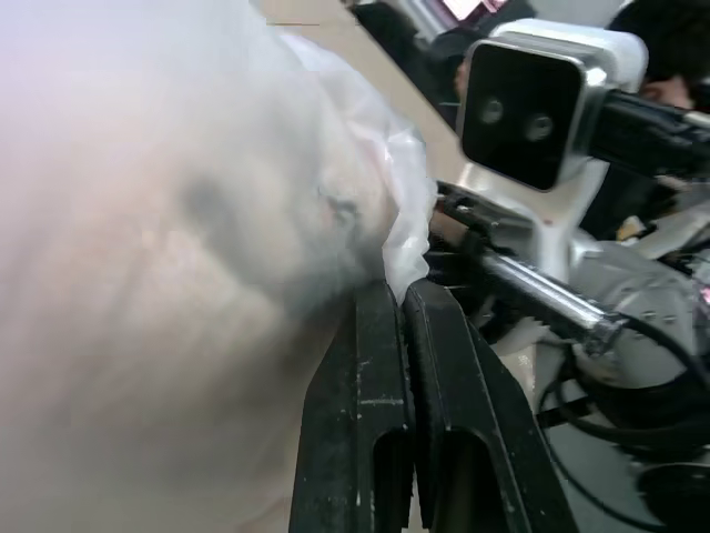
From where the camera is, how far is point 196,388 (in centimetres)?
7.3

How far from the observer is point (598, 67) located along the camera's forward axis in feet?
0.352

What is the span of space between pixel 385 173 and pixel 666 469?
275 millimetres

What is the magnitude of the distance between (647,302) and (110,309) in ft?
0.694

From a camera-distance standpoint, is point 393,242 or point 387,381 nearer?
point 387,381

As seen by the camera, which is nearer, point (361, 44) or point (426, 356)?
point (426, 356)

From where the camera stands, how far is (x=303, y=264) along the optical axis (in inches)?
3.15

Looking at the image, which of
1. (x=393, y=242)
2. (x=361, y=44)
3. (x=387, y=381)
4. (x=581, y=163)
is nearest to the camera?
(x=387, y=381)

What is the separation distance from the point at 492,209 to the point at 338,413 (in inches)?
3.60

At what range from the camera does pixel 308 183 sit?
84 mm

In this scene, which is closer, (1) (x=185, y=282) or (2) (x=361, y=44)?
(1) (x=185, y=282)

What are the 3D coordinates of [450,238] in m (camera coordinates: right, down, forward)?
(0.028, -0.008, 0.130)

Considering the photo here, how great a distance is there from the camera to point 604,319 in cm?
10.4

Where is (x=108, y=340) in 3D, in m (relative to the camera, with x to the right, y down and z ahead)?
(-0.037, 0.011, 0.065)

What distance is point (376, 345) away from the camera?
68 mm

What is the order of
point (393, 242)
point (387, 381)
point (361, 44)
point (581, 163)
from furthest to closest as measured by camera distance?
point (361, 44), point (581, 163), point (393, 242), point (387, 381)

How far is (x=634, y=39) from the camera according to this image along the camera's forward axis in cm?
12.0

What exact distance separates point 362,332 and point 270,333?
19mm

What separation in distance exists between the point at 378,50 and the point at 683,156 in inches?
21.64

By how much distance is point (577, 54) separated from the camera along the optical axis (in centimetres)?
10.7

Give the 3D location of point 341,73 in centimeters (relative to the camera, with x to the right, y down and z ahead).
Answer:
(-0.4, -4.6, 10.3)

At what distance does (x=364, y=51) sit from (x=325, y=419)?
560 millimetres

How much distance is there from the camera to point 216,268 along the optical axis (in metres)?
0.071
